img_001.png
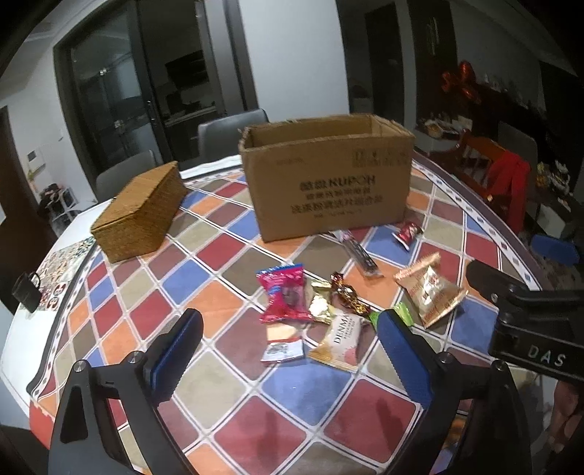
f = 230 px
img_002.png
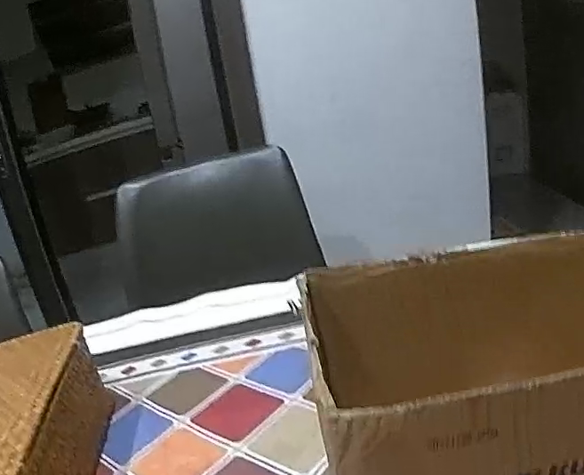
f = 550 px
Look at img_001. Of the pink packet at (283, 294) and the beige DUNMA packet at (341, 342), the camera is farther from the pink packet.
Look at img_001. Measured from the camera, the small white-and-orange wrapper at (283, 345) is 21 centimetres away.
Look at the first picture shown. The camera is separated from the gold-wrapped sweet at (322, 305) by 24 centimetres.
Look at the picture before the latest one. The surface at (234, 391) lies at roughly 19 centimetres from the camera.
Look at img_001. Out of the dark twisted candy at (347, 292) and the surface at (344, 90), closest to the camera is the dark twisted candy at (347, 292).
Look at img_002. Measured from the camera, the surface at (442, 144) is 146 centimetres away.
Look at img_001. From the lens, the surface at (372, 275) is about 27 centimetres away.
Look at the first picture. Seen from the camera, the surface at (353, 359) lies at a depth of 19 centimetres.
